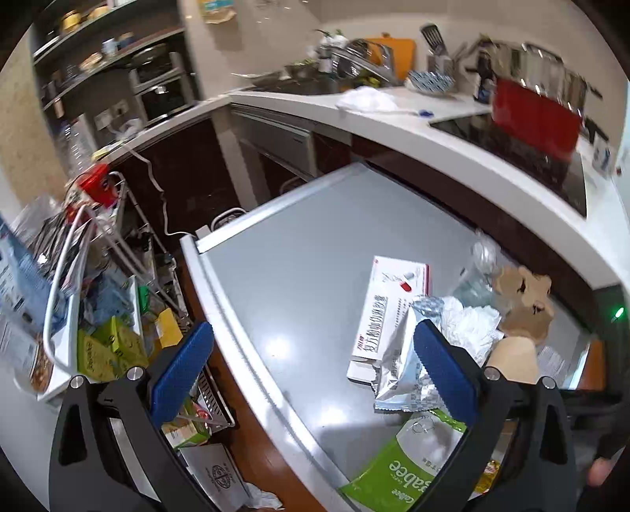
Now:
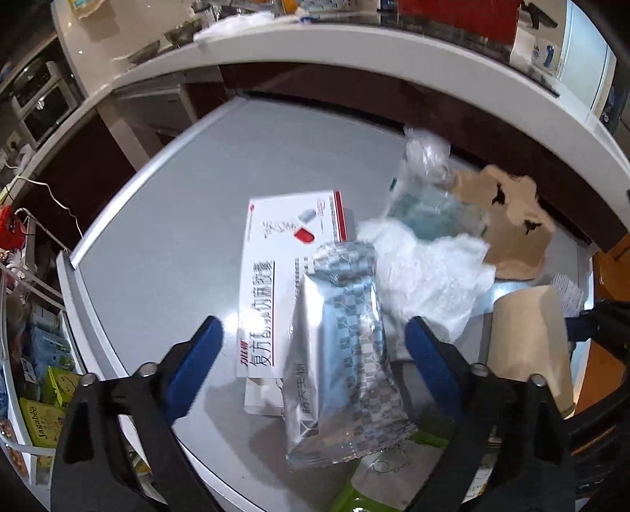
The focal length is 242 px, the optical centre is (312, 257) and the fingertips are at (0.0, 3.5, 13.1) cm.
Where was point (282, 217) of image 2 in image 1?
[394, 272]
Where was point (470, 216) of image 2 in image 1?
[500, 302]
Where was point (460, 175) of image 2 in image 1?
[504, 268]
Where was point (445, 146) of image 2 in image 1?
[497, 249]
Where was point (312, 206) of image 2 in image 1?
[413, 270]
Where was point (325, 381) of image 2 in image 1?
[407, 362]
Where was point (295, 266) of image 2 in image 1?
[399, 302]
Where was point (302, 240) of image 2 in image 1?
[404, 289]
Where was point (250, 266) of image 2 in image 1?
[372, 296]
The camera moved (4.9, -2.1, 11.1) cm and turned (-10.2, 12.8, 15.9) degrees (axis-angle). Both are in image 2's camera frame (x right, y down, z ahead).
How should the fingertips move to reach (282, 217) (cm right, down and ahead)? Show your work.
In image 1: (394, 272)
Lens distortion: too large to triangulate
Depth: about 16.5 cm
Right of the camera = (x - centre x) * depth / focal length = (282 - 312) * 16.5 / 242 = -2.0 cm
Down from the camera = (y - centre y) * depth / focal length = (217 - 257) * 16.5 / 242 = -2.7 cm
From the fingertips = (right, down, depth) - fingertips = (-2.0, -2.7, 16.5) - (0.0, 3.5, 13.1) = (-2.0, -6.2, 3.4) cm
Between the fingers? no
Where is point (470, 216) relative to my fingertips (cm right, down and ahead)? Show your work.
In image 1: (500, 302)
Lens distortion: too large to triangulate
Depth: about 14.3 cm
Right of the camera: about 11.2 cm
Down from the camera: about -2.9 cm
From the fingertips = (right, down, depth) - fingertips = (11.2, -2.9, 14.3) - (0.0, 3.5, 13.1) = (11.2, -6.4, 1.2) cm
Between the fingers? no
